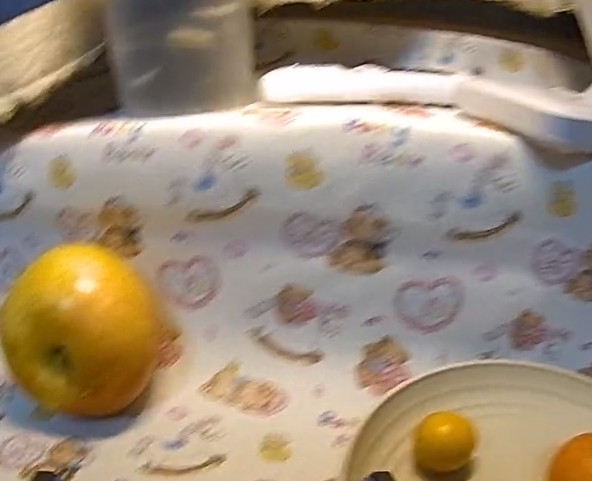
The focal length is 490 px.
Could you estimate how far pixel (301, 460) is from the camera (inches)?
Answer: Looks like 8.4 in.
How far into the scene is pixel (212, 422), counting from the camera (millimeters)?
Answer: I'd estimate 236 mm.
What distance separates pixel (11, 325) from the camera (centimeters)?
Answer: Roughly 20.8 cm from the viewpoint.
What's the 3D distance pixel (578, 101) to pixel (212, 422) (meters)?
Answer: I get 0.264 m.
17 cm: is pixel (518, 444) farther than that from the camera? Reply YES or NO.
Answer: YES.
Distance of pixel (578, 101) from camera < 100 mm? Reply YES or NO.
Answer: NO.
